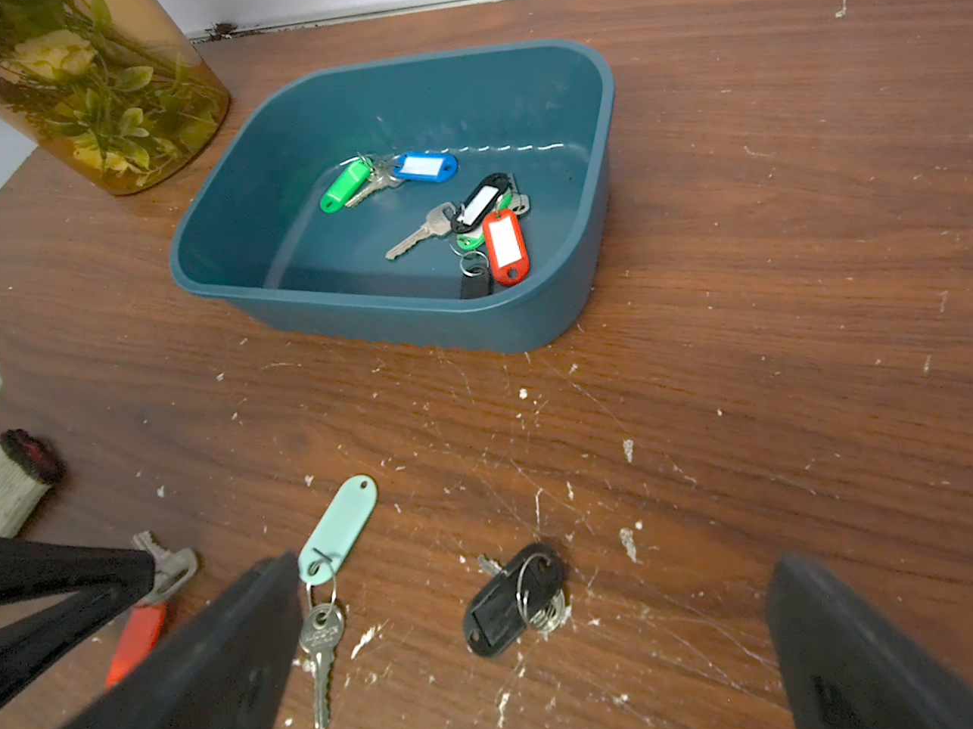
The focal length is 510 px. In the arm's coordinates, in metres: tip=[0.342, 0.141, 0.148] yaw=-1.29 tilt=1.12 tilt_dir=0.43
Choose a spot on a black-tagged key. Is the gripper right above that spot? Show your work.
Black-tagged key: at (493, 626)
Going straight down, the gripper lands at: (612, 649)
Error right in the image ≈ -0.048 m
Error up in the image ≈ 0.008 m
Image right, in the arm's axes = (cos(yaw), sin(yaw)) = (cos(-1.29), sin(-1.29)) = (0.277, -0.961)
Image up, in the arm's axes = (-sin(yaw), cos(yaw)) = (0.961, 0.277)
Move = error right × image right + error up × image up = -0.048 × (0.277, -0.961) + 0.008 × (0.961, 0.277) = (-0.006, 0.048) m
New position = tip + move = (0.342, 0.141) + (-0.006, 0.048) = (0.336, 0.189) m
Length of the move = √((-0.006)² + 0.048²) = 0.048 m
Lined up (within 0.02 m)? 0.048 ≥ 0.02, so no
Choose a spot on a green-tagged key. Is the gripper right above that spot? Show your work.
Green-tagged key: at (357, 172)
Going straight down, the gripper lands at: (612, 649)
Error right in the image ≈ -0.155 m
Error up in the image ≈ 0.280 m
Image right, in the arm's axes = (cos(yaw), sin(yaw)) = (cos(-1.29), sin(-1.29)) = (0.277, -0.961)
Image up, in the arm's axes = (-sin(yaw), cos(yaw)) = (0.961, 0.277)
Move = error right × image right + error up × image up = -0.155 × (0.277, -0.961) + 0.280 × (0.961, 0.277) = (0.226, 0.227) m
New position = tip + move = (0.342, 0.141) + (0.226, 0.227) = (0.568, 0.368) m
Length of the move = √(0.226² + 0.227²) = 0.320 m
Lined up (within 0.02 m)? 0.320 ≥ 0.02, so no
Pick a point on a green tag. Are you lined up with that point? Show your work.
Green tag: at (321, 556)
Going straight down, the gripper lands at: (612, 649)
Error right in the image ≈ -0.135 m
Error up in the image ≈ 0.036 m
Image right, in the arm's axes = (cos(yaw), sin(yaw)) = (cos(-1.29), sin(-1.29)) = (0.277, -0.961)
Image up, in the arm's axes = (-sin(yaw), cos(yaw)) = (0.961, 0.277)
Move = error right × image right + error up × image up = -0.135 × (0.277, -0.961) + 0.036 × (0.961, 0.277) = (-0.003, 0.140) m
New position = tip + move = (0.342, 0.141) + (-0.003, 0.140) = (0.339, 0.281) m
Length of the move = √((-0.003)² + 0.140²) = 0.140 m
Lined up (within 0.02 m)? 0.140 ≥ 0.02, so no
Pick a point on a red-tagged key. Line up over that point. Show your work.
Red-tagged key: at (503, 226)
Going straight down, the gripper lands at: (612, 649)
Error right in the image ≈ -0.040 m
Error up in the image ≈ 0.201 m
Image right, in the arm's axes = (cos(yaw), sin(yaw)) = (cos(-1.29), sin(-1.29)) = (0.277, -0.961)
Image up, in the arm's axes = (-sin(yaw), cos(yaw)) = (0.961, 0.277)
Move = error right × image right + error up × image up = -0.040 × (0.277, -0.961) + 0.201 × (0.961, 0.277) = (0.182, 0.094) m
New position = tip + move = (0.342, 0.141) + (0.182, 0.094) = (0.524, 0.235) m
Length of the move = √(0.182² + 0.094²) = 0.205 m
Lined up before moving (within 0.02 m)? 0.205 ≥ 0.02, so no
